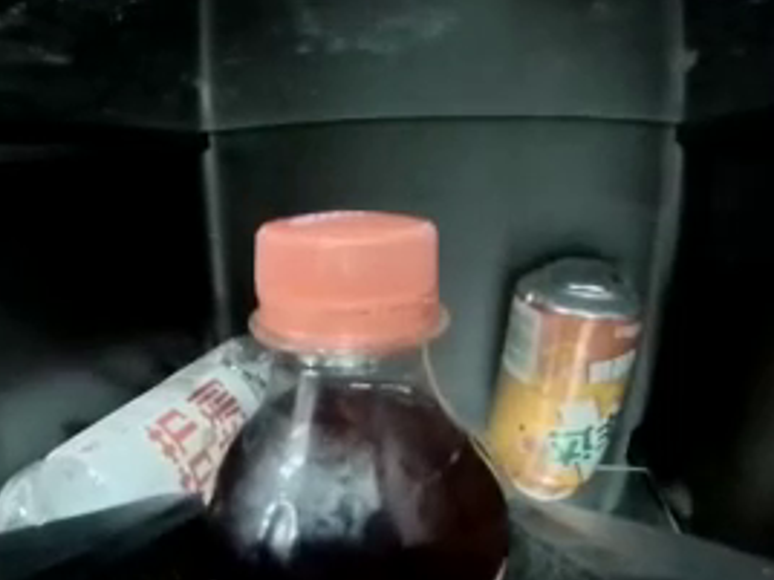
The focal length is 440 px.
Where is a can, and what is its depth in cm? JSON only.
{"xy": [573, 341], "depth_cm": 17.8}
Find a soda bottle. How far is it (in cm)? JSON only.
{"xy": [359, 515], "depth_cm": 6.4}
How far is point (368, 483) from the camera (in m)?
0.065
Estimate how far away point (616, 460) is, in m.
0.220
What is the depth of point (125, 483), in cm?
15.5
